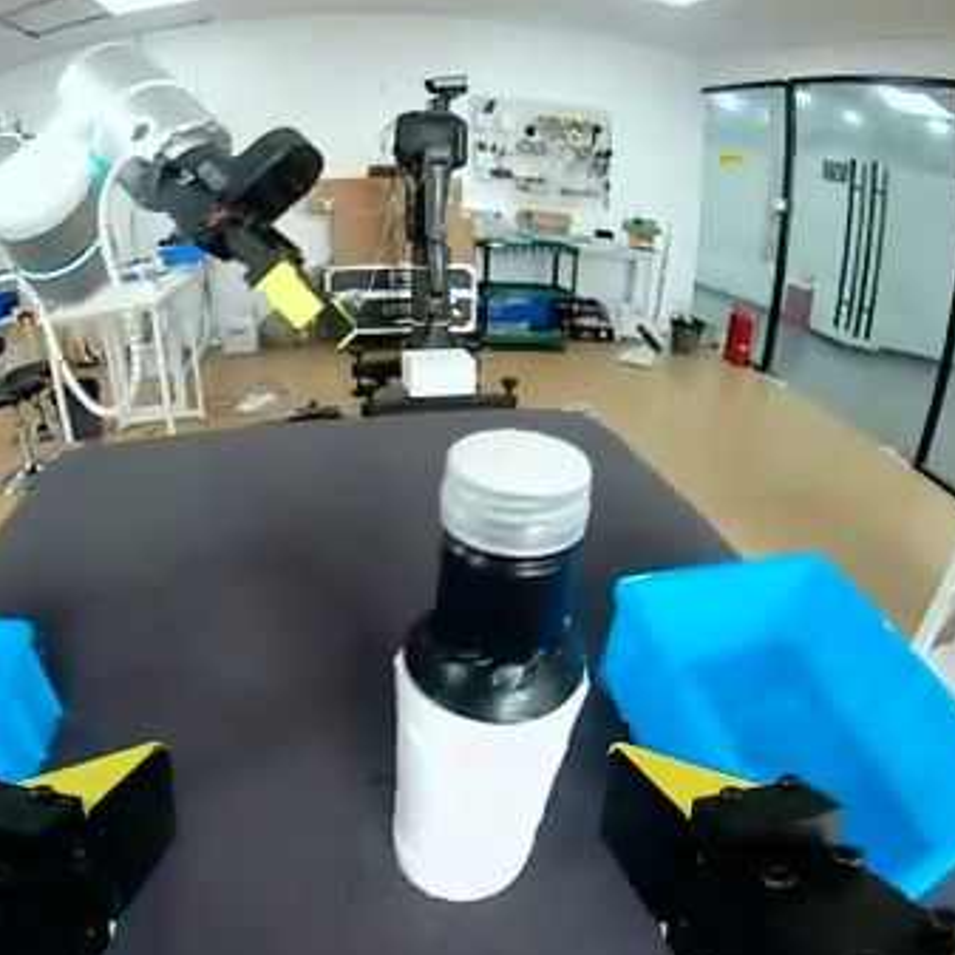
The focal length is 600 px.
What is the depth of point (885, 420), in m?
2.800
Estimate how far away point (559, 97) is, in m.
3.526
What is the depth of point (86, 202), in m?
0.389
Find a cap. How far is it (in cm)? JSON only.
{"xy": [514, 486], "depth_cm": 14.7}
